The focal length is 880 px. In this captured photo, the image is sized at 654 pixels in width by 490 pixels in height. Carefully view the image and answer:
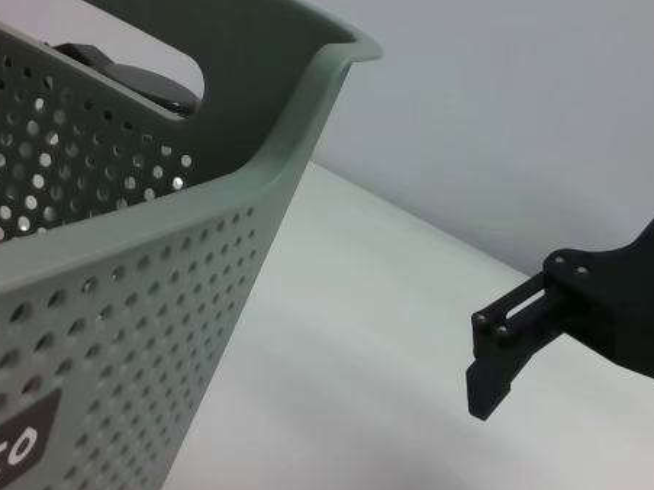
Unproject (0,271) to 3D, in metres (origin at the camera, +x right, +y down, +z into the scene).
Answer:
(-0.054, 0.004, 0.148)

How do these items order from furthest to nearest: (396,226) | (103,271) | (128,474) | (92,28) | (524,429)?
(396,226), (92,28), (524,429), (128,474), (103,271)

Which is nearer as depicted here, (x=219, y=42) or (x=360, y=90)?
(x=219, y=42)

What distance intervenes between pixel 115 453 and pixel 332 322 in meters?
0.307

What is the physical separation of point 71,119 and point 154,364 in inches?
6.22

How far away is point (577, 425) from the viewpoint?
1.833 ft

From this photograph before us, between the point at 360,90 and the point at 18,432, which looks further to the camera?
the point at 360,90

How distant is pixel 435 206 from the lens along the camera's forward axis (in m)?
0.844

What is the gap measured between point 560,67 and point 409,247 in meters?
0.212

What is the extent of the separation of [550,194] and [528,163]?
36mm

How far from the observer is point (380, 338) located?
56.2 cm

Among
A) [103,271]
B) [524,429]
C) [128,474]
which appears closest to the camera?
[103,271]

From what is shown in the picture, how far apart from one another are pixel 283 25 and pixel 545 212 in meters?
0.539

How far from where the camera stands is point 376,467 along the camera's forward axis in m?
0.430

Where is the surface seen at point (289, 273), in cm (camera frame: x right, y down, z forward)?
(-2.6, 1.9, 59.8)

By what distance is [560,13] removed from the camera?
2.500 feet

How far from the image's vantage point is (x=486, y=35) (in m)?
0.785

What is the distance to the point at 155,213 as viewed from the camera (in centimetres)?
19.1

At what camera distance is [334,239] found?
69.1 centimetres

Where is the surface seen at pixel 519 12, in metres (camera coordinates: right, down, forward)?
(0.170, -0.205, 0.771)

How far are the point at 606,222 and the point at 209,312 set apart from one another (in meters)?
0.602

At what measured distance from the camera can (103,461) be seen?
0.249m
